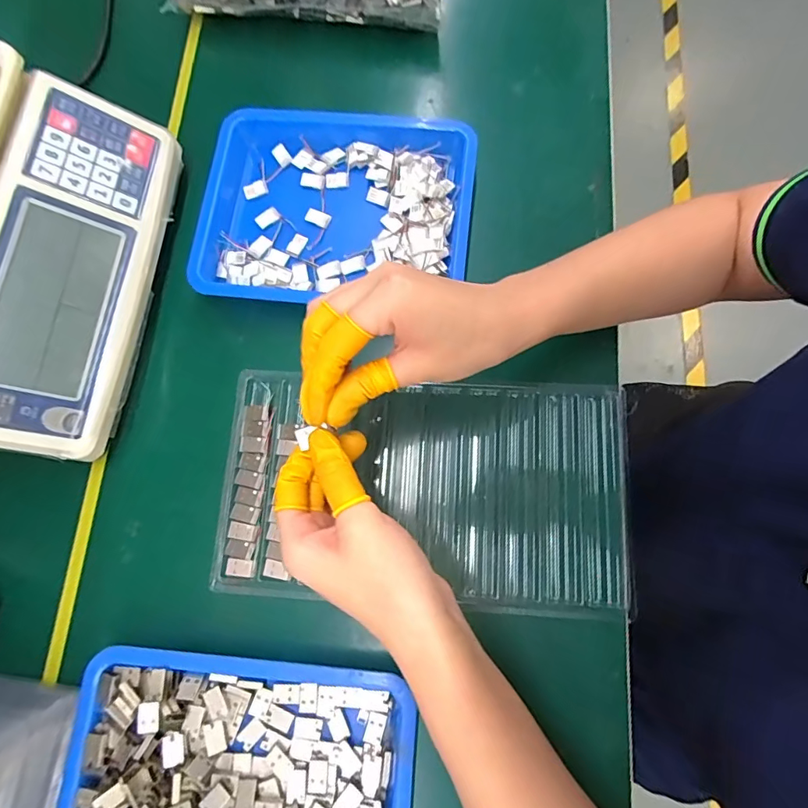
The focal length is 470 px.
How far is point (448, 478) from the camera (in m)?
0.34
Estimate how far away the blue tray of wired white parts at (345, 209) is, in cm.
38.7
